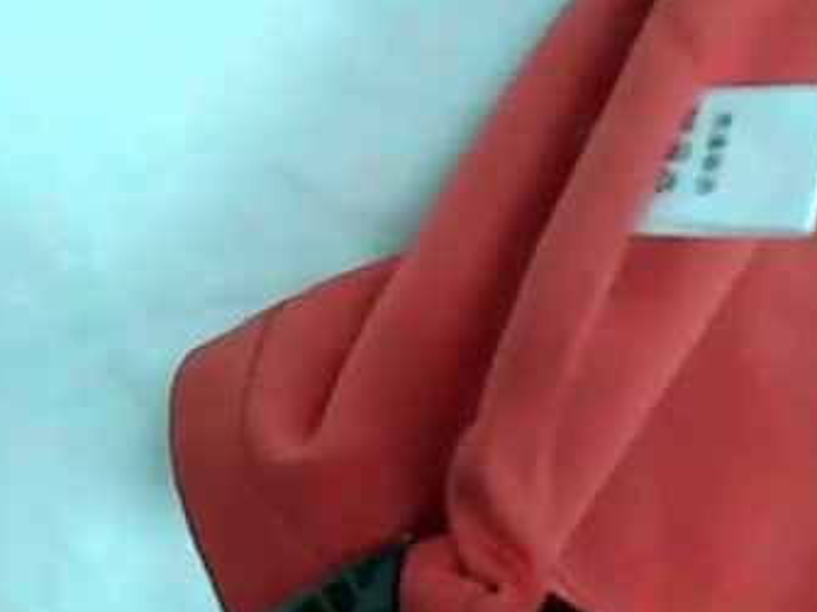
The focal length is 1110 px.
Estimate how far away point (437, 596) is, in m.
0.120
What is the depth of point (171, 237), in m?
0.147
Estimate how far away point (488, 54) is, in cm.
13.9
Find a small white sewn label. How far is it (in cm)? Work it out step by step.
Position in the image: (742, 162)
Edge pixels: (741, 86), (741, 237)
Size in pixels = 237 - 86 = 151 px
Physical size: about 1.7 cm
Distance = focal length * physical size / size in pixels = 1110 * 1.7 / 151 = 12.5 cm
